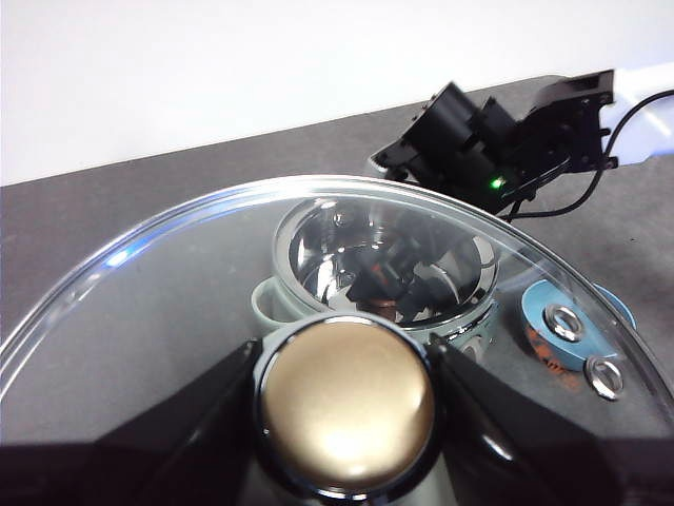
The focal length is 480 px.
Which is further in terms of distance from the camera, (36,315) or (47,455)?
(36,315)

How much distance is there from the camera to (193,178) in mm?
824

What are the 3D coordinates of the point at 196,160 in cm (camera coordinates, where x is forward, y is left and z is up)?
(86.7, 26.9, 16.8)

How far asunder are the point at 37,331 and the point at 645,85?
0.406 metres

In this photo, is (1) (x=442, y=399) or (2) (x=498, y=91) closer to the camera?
(1) (x=442, y=399)

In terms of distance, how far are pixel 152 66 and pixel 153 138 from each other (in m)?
0.130

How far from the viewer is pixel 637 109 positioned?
0.356 meters

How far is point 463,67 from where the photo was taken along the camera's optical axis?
1057 millimetres

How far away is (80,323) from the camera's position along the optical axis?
0.580ft

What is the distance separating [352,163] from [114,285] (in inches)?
27.84

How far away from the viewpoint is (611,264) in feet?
2.211

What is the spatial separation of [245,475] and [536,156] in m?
0.356

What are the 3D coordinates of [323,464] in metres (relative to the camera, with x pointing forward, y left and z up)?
(0.094, 0.004, -0.041)

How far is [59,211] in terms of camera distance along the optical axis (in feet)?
2.469

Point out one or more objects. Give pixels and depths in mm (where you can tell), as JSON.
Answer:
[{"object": "glass lid", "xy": [158, 284]}, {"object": "steamer", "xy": [384, 253], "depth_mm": 233}]

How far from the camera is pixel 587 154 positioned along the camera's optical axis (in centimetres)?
38.2

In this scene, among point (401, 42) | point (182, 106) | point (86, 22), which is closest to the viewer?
point (86, 22)

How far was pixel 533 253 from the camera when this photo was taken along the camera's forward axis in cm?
20.0
